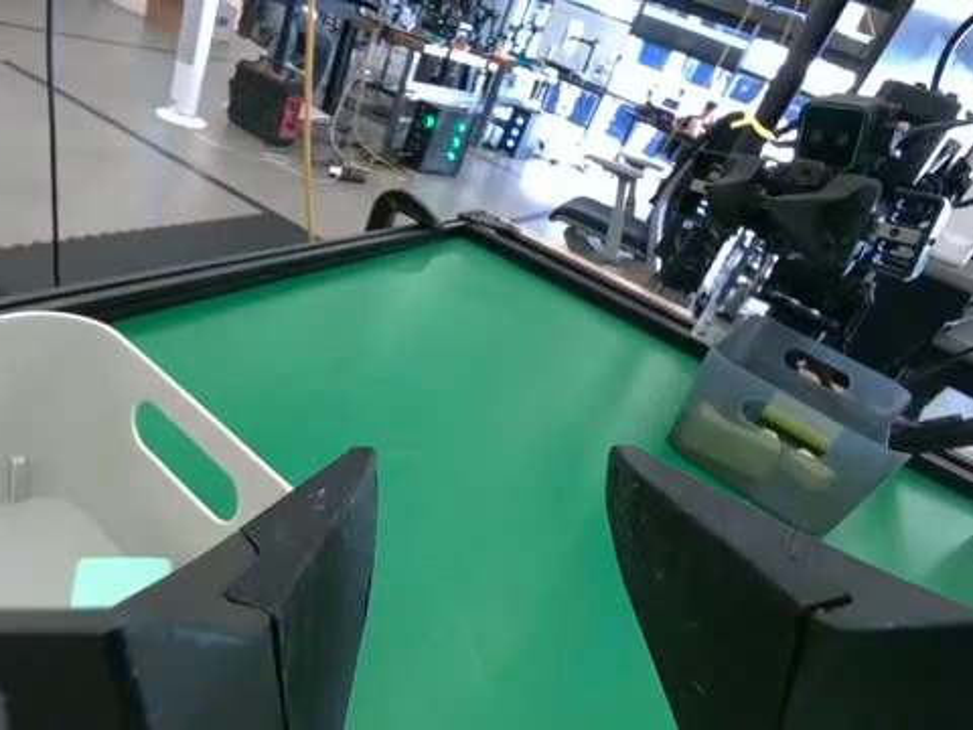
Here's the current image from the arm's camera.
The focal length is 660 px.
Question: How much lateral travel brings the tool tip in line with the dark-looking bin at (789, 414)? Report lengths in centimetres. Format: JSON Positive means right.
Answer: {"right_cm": 22.7}

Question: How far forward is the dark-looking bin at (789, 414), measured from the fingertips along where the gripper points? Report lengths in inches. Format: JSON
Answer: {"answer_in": 11.7}

